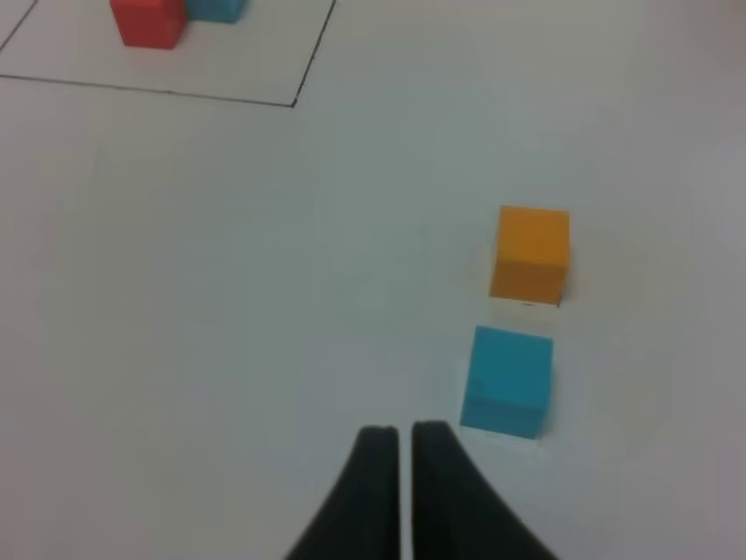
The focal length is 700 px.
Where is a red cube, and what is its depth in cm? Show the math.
Location: (152, 23)
Edge pixels: (117, 24), (184, 24)
Size in pixels = 184 - 117 = 67 px
Actual size ≈ 5.0 cm
Depth = focal length · actual size / size in pixels = 700 · 5.0 / 67 = 52.2 cm
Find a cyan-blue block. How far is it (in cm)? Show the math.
Location: (508, 385)
Edge pixels: (501, 432), (518, 333)
Size in pixels = √((518 - 501)² + (432 - 333)²) = 100 px
Actual size ≈ 5.3 cm
Depth = focal length · actual size / size in pixels = 700 · 5.3 / 100 = 37.1 cm
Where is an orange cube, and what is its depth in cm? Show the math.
Location: (532, 263)
Edge pixels: (526, 300), (537, 209)
Size in pixels = √((537 - 526)² + (300 - 209)²) = 92 px
Actual size ≈ 5.4 cm
Depth = focal length · actual size / size in pixels = 700 · 5.4 / 92 = 41.1 cm
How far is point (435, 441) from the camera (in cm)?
10.8
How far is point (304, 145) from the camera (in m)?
0.499
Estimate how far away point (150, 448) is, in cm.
36.9
